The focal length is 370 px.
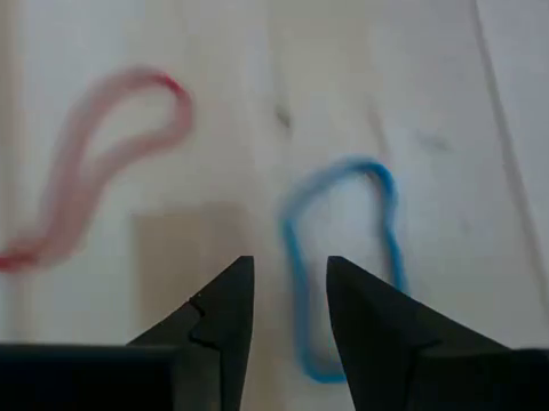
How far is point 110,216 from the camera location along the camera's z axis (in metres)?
0.120

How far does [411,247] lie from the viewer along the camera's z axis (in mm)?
126

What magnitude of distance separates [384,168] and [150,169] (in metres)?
0.080

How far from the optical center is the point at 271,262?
0.122 metres

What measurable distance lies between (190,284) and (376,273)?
6.1 cm

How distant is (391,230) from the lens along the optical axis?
126 millimetres

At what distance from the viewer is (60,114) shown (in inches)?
4.87

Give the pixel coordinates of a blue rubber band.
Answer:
(389, 219)

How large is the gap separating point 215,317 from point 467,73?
0.125m

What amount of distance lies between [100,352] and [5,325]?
0.110m

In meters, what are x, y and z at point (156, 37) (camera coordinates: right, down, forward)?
(-0.042, -0.060, 0.130)

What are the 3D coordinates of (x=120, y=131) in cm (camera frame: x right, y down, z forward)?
(-5.3, -2.5, 12.4)

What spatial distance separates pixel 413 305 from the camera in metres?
0.074

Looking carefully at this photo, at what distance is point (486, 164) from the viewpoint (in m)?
0.131

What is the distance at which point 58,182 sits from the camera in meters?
0.121
